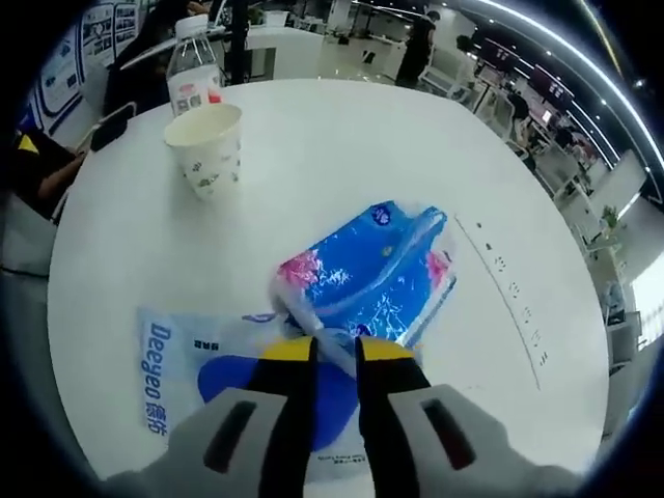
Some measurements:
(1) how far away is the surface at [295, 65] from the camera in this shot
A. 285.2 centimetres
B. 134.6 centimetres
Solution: B. 134.6 centimetres
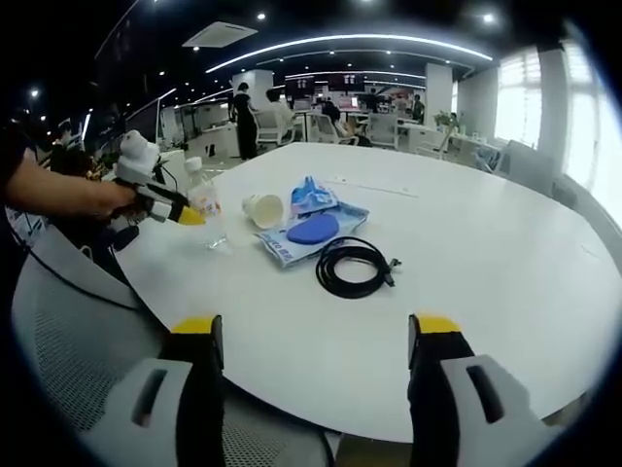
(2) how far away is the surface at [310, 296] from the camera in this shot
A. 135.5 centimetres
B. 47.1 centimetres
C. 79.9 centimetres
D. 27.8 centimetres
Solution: D. 27.8 centimetres
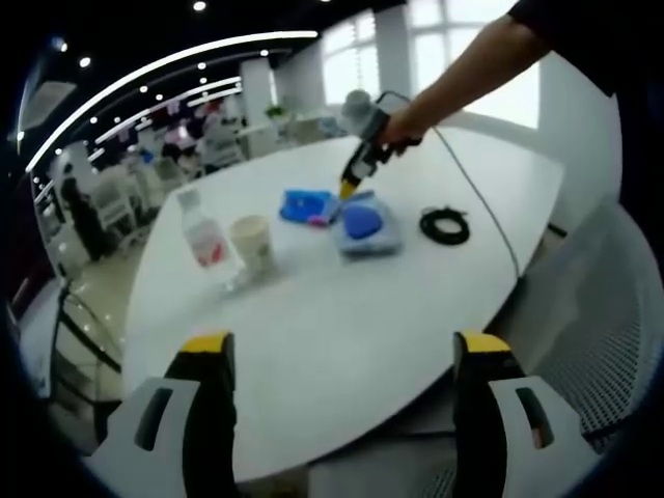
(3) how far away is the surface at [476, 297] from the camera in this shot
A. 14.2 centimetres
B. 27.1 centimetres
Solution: B. 27.1 centimetres
